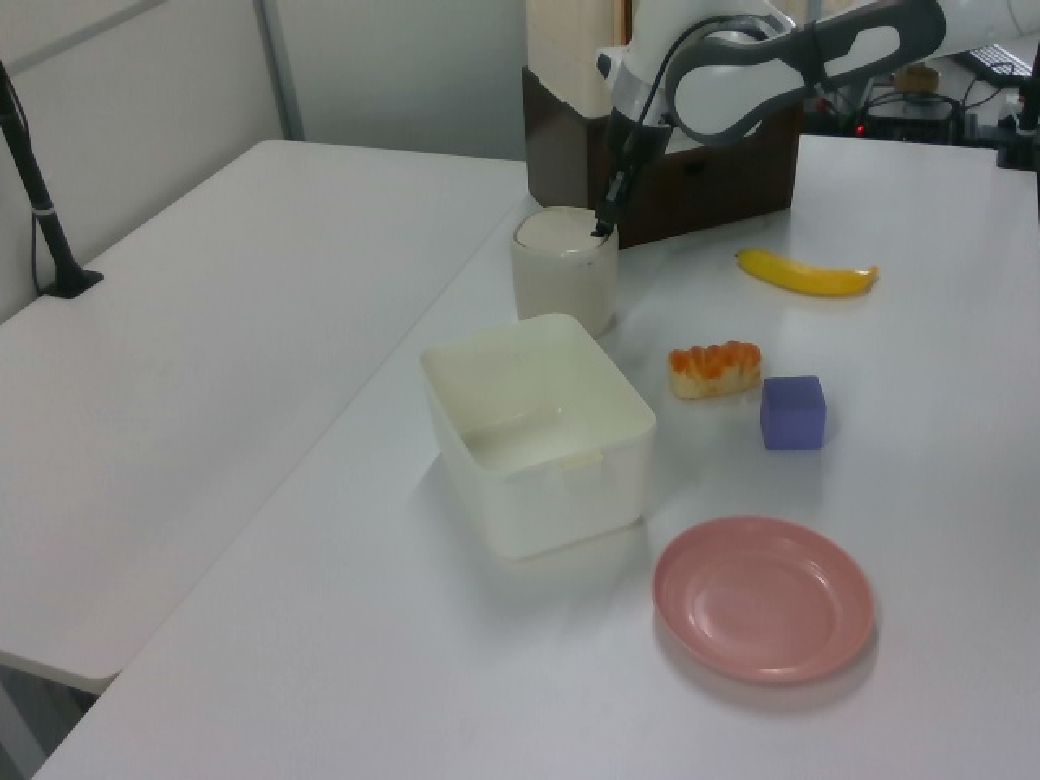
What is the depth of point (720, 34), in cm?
96.2
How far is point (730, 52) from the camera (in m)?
0.927
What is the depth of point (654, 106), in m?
1.077
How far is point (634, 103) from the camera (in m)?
1.082
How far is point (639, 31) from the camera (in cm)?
103.8
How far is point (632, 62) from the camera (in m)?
1.062
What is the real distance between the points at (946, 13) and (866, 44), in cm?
6.7
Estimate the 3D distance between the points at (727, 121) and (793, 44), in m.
0.091
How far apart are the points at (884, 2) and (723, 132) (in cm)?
17.9
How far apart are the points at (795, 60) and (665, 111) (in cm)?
20.4
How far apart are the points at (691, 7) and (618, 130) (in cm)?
16.9
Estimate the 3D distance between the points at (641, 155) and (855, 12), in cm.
31.1
